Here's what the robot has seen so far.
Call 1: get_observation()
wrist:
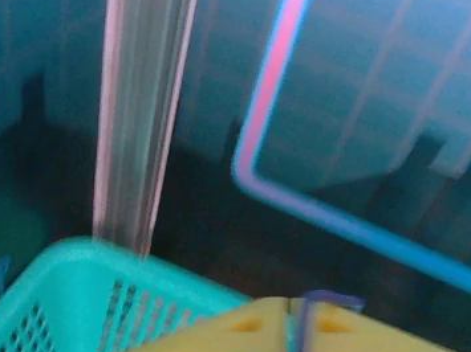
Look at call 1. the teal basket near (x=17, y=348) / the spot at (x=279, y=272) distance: 20 cm.
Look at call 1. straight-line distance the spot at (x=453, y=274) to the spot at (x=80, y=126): 28 cm.
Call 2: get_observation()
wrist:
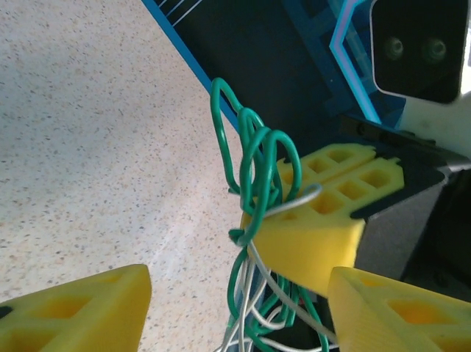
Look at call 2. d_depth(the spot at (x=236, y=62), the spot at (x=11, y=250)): 31 cm.
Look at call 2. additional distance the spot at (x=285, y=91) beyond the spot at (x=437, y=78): 41 cm.
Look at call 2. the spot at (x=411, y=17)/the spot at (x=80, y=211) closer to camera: The spot at (x=411, y=17).
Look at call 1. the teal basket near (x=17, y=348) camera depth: 36 cm.
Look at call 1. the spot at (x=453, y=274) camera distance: 38 cm.
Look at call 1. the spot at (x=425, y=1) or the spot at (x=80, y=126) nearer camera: The spot at (x=425, y=1).
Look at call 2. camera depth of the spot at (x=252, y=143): 8 cm.
